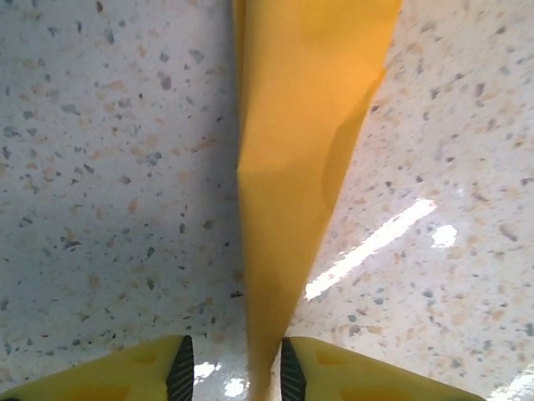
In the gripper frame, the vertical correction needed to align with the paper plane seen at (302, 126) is 4.3 centimeters up.
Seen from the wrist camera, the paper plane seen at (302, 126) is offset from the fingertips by 1.5 centimeters to the right.
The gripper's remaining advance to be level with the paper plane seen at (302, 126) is 3.0 centimeters.
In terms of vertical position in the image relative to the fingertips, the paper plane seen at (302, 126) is further up.
